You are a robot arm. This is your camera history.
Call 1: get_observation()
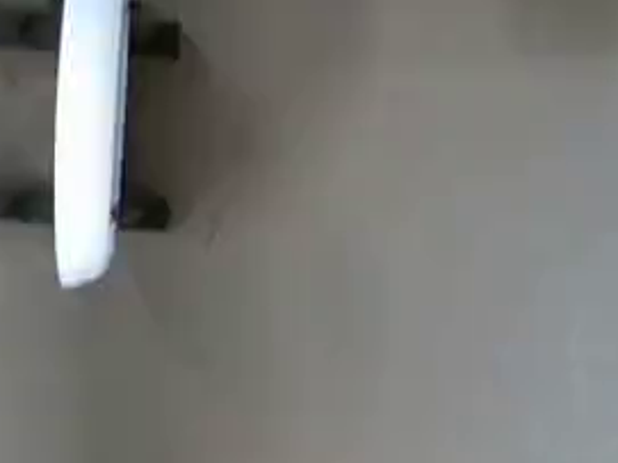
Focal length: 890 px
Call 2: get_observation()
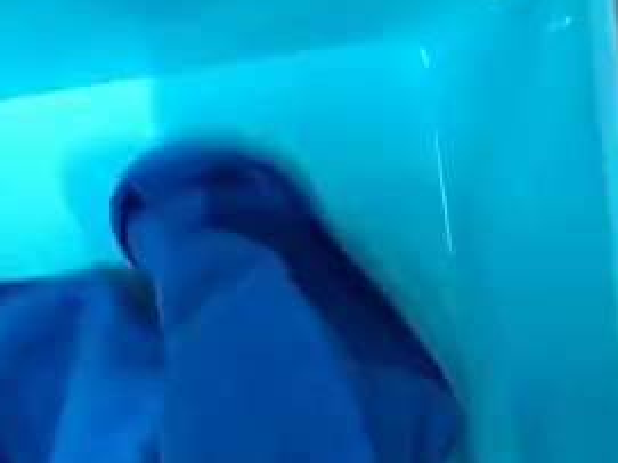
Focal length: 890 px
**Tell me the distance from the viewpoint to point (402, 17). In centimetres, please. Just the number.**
22.1

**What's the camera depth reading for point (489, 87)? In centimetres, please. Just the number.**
20.8

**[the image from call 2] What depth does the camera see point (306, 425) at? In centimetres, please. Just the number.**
19.4

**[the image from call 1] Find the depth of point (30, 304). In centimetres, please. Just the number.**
55.1

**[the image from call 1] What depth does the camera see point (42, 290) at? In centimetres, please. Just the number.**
55.2

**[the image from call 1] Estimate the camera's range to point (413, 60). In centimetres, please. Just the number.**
56.7

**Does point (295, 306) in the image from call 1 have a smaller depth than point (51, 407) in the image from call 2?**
no

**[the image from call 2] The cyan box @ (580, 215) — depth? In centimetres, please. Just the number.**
16.2

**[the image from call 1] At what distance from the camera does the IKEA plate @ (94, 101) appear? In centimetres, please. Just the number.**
37.4

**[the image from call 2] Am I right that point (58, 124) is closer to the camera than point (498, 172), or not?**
no

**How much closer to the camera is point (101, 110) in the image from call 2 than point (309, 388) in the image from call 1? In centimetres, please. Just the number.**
33.2

